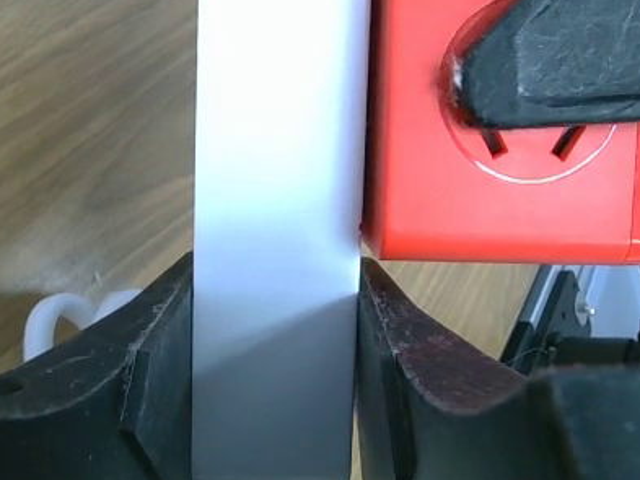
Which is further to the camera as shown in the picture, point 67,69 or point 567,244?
point 67,69

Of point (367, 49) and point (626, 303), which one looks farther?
point (626, 303)

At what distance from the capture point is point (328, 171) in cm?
11.2

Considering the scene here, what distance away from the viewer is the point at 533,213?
0.349ft

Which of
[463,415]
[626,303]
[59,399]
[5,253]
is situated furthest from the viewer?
[626,303]

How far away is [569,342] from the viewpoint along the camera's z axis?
481 mm

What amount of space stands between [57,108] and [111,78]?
0.99 inches

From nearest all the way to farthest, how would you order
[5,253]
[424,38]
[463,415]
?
1. [463,415]
2. [424,38]
3. [5,253]

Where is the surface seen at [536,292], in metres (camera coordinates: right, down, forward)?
(0.170, 0.040, 0.507)

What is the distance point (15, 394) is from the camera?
7.2cm

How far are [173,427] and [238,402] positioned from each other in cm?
1.3

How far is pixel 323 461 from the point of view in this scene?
12.1 centimetres

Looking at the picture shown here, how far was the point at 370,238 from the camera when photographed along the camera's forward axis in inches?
4.47

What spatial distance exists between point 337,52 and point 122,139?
5.40 inches

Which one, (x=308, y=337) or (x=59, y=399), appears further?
(x=308, y=337)

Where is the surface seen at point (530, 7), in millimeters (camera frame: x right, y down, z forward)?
(32, -35, 94)

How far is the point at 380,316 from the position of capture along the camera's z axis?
4.14 inches

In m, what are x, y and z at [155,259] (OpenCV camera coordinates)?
(-0.060, 0.007, 0.232)

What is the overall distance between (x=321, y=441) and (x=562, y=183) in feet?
0.207

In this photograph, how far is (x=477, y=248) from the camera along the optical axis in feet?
0.352

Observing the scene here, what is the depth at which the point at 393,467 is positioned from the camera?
0.083 m

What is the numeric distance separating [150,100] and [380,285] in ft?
0.490

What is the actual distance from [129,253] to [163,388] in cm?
13.0
